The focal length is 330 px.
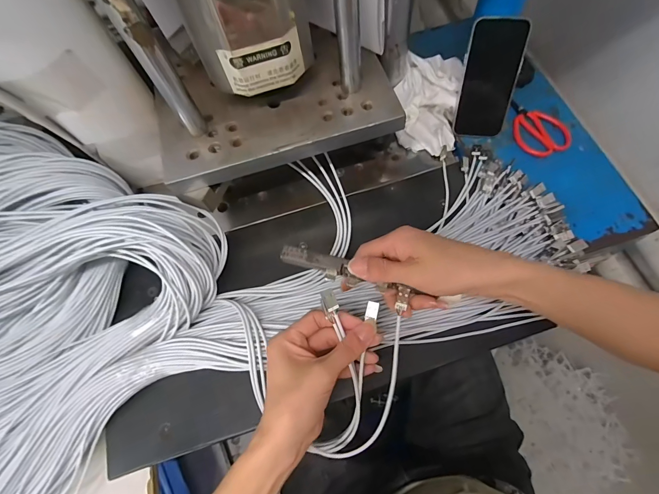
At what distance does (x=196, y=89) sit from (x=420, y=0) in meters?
1.143

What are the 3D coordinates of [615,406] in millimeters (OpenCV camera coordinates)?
(757, 423, 829)

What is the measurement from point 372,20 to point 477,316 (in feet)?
1.204

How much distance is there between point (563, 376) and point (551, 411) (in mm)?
132

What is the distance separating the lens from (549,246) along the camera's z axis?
15.69 inches

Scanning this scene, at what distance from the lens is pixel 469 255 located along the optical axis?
0.941 ft

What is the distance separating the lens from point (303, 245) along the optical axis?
457mm

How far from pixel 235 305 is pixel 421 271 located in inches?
9.05

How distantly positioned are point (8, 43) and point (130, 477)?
46.3cm

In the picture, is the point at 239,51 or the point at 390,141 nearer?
the point at 239,51

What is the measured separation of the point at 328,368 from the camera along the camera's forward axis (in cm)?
29.5

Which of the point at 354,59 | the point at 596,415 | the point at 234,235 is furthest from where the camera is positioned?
the point at 596,415

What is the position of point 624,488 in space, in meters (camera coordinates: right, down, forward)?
(0.704, 0.577, 0.741)

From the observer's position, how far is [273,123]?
397 millimetres

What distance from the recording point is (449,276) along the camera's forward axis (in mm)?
289

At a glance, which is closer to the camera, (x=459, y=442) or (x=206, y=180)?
(x=206, y=180)

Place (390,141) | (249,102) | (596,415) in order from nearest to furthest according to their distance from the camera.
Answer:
(249,102) < (390,141) < (596,415)

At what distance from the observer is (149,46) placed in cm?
30.7

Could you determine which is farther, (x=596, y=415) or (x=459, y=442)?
(x=596, y=415)

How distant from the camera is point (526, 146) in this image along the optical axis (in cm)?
48.6

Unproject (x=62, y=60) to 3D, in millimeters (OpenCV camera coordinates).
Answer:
(-256, -179, 338)

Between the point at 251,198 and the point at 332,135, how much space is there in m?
0.176

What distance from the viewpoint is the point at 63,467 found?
0.390 metres
